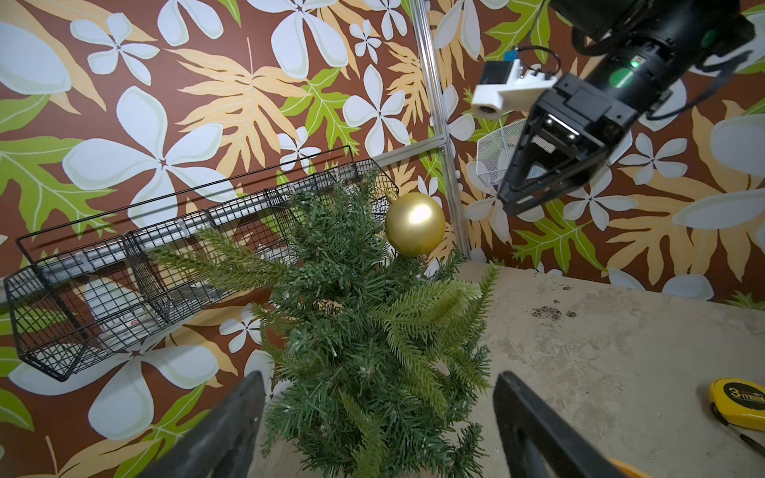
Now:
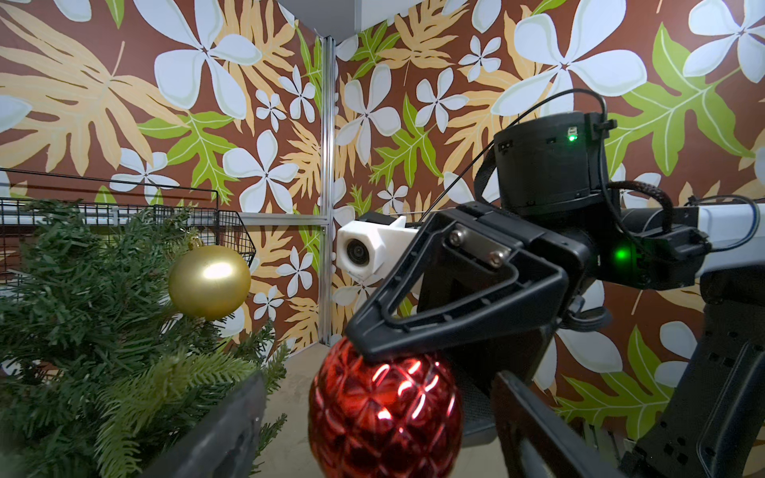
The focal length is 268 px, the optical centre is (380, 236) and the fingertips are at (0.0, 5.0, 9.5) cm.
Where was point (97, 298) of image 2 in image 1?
[346, 253]
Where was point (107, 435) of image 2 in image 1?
[395, 341]
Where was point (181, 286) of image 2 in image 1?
[399, 232]
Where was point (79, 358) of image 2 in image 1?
[348, 295]
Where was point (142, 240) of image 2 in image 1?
[351, 204]
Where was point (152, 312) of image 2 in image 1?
[379, 256]
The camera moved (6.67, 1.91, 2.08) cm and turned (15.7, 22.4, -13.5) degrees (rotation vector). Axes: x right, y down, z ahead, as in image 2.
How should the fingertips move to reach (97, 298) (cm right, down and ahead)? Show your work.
Same point in image 1: (346, 253)
Lens distortion: small
With the camera's turn undone = (346, 253) rotated by (-15.7, -22.4, 13.5) degrees = (208, 314)
Shift in x = 208 − 97 = 111 px
Pixels from centre = 208 − 380 = -172 px
Depth = (focal length × move right − pixels from centre × move ahead) / shift = (268 × 6.67 − (-172) × 2.08) / 111 = (1787.56 − (-357.76)) / 111 = 2145.32 / 111 = 19.3 cm
Right of the camera ≈ -20.5 cm
Down from the camera ≈ 4.2 cm
Offset = (right, down, depth) − fingertips = (-20.5, 4.2, 19.3) − (0.0, 5.0, 9.5) = (-20.5, -0.8, 9.8) cm
Between the fingers? no
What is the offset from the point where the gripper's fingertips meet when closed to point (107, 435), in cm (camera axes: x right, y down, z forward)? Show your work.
Same point in image 1: (395, 341)
Lens distortion: small
With the camera's turn undone = (395, 341) rotated by (-15.7, -22.4, 13.5) degrees = (237, 440)
Shift in x = 237 − 107 = 130 px
Pixels from centre = 237 − 380 = -143 px
Depth = (focal length × move right − pixels from centre × move ahead) / shift = (268 × 6.67 − (-143) × 2.08) / 130 = (1787.56 − (-297.44)) / 130 = 2085 / 130 = 16.0 cm
Right of the camera ≈ -16.3 cm
Down from the camera ≈ 11.1 cm
Offset = (right, down, depth) − fingertips = (-16.3, 11.1, 16.0) − (0.0, 5.0, 9.5) = (-16.3, 6.1, 6.5) cm
Between the fingers? no
